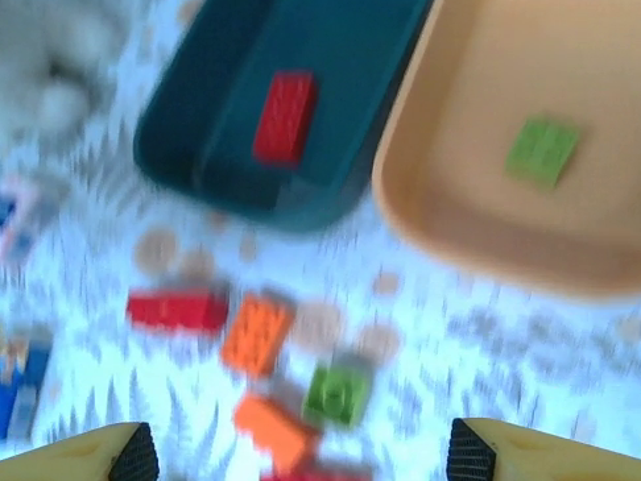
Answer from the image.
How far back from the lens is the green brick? 0.304 m
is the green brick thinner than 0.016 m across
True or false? false
